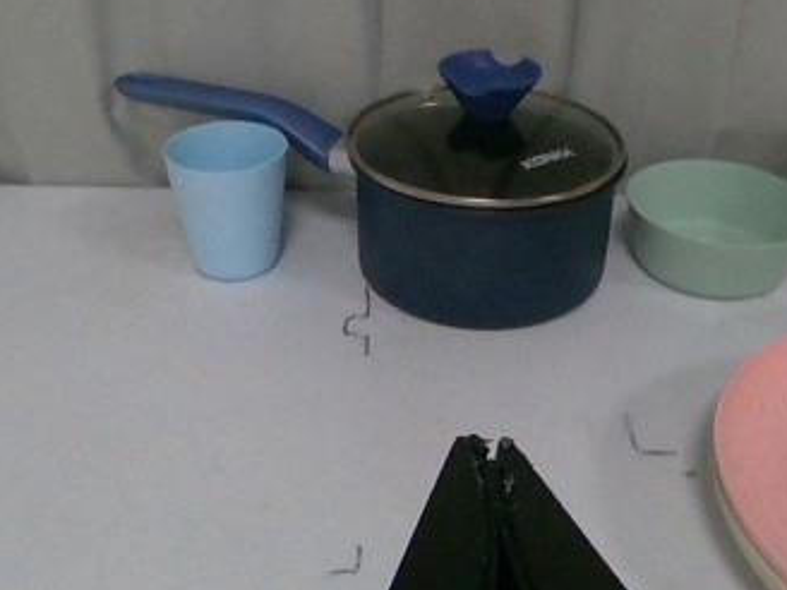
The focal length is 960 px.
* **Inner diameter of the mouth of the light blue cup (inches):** 2.7 inches
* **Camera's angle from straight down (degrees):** 56 degrees
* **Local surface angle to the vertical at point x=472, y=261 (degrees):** 6 degrees
